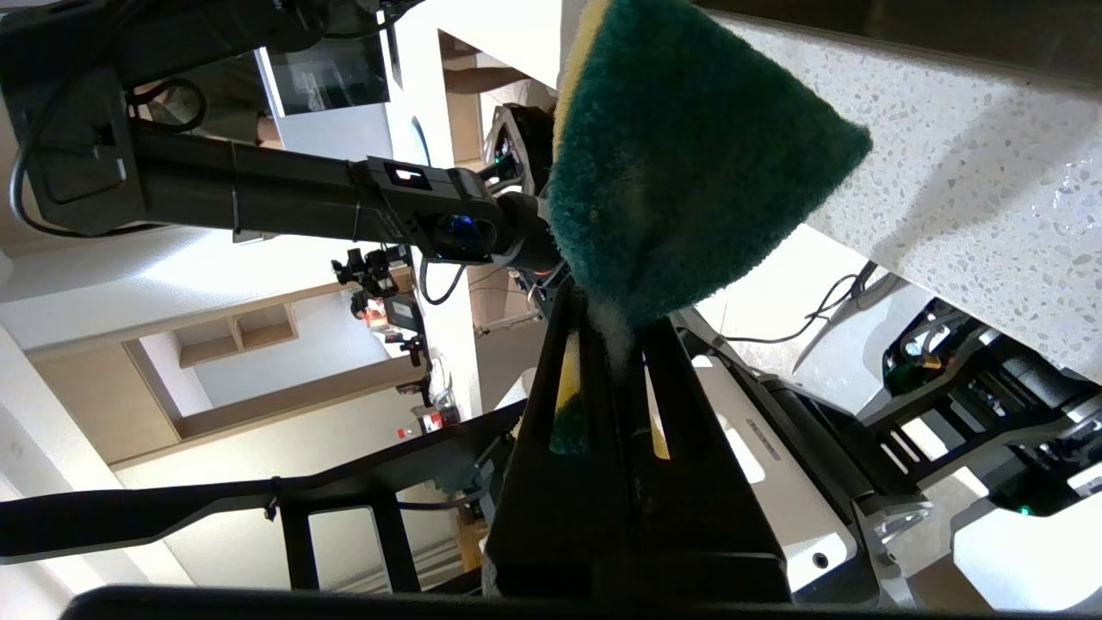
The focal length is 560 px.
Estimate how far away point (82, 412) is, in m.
3.081
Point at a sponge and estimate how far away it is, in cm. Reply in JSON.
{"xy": [706, 151], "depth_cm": 9.3}
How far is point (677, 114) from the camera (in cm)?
9.2
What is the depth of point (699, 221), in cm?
9.5
